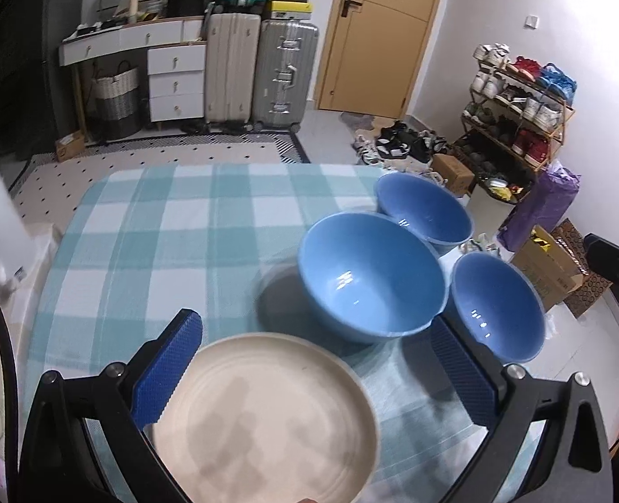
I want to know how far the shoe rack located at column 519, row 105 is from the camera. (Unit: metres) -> 1.272 m
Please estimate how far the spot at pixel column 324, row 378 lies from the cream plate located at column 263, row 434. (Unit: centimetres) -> 10.5 cm
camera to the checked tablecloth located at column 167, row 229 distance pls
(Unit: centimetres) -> 46.9 cm
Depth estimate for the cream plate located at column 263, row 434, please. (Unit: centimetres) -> 26.6 cm
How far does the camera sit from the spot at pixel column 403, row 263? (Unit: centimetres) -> 42.5 cm
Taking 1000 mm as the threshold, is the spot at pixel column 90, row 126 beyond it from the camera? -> Yes
